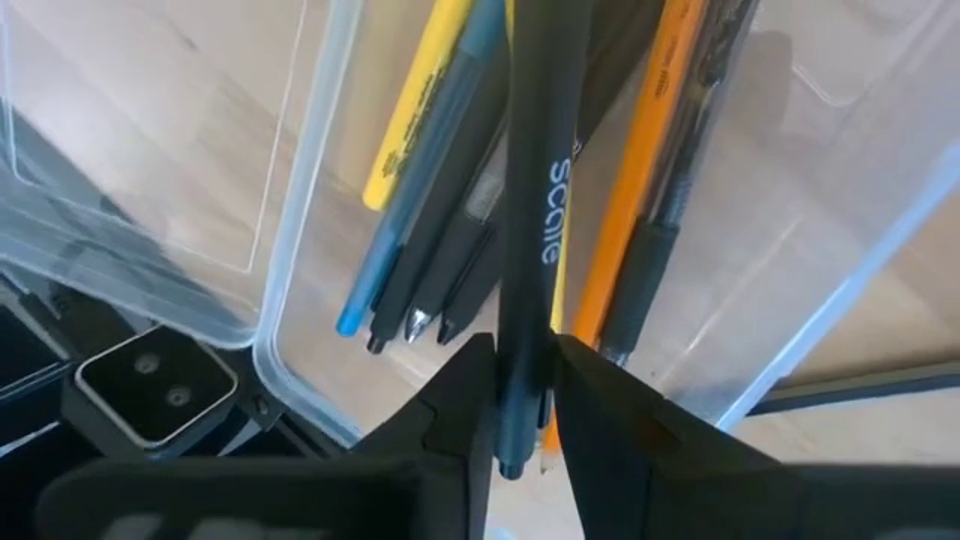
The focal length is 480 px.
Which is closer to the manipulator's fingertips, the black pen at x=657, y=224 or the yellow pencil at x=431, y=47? The black pen.
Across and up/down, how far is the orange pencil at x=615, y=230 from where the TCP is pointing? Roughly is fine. Right: 1 in, up: 1 in.
